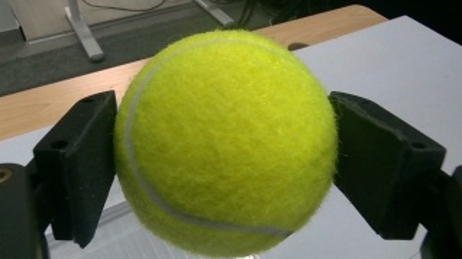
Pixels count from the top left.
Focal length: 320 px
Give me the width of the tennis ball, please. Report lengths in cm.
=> 6.6
